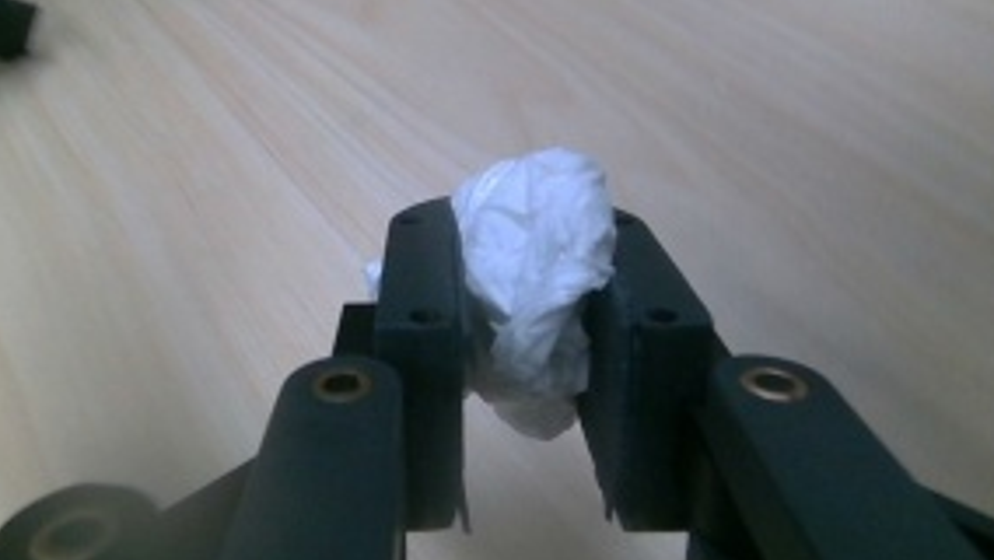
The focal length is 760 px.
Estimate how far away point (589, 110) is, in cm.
20.2
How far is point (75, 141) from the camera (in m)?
0.23
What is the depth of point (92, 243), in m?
0.21
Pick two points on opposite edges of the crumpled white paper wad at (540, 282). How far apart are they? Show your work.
Physical size ≈ 3.8 cm
Opposite edges: (528, 154), (555, 436)
Size in pixels = √((555 - 528)² + (436 - 154)²) = 283 px
